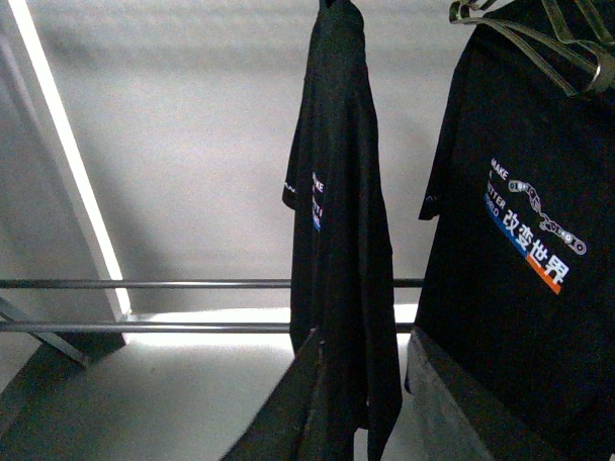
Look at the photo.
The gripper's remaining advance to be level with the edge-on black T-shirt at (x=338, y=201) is 0.231 m.
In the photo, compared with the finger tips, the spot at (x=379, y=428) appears lower.
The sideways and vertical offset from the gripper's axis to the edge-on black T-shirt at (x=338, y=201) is 0.003 m right and 0.064 m down.
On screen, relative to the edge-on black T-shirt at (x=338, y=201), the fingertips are lower.
